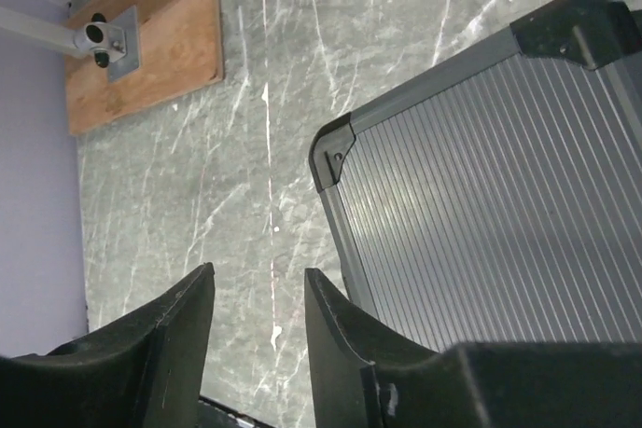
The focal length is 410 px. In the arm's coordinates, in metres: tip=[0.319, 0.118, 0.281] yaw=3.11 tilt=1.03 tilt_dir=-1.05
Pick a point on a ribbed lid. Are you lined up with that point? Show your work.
Ribbed lid: pixel (505, 205)
Where the gripper would land if lowered vertically: (430, 239)
Offset right in the image ≈ 0.045 m
Offset up in the image ≈ 0.023 m
Image right, in the arm's axes = (cos(yaw), sin(yaw)) = (cos(3.11), sin(3.11)) = (-1.000, 0.032)
Image up, in the arm's axes = (-sin(yaw), cos(yaw)) = (-0.032, -1.000)
Move = offset right × image right + offset up × image up = 0.045 × (-1.000, 0.032) + 0.023 × (-0.032, -1.000) = (-0.046, -0.022) m
New position = tip + move = (0.319, 0.118) + (-0.046, -0.022) = (0.273, 0.096) m
Length of the move = √((-0.046)² + (-0.022)²) = 0.051 m
Lined up (within 0.02 m)? 0.051 ≥ 0.02, so no
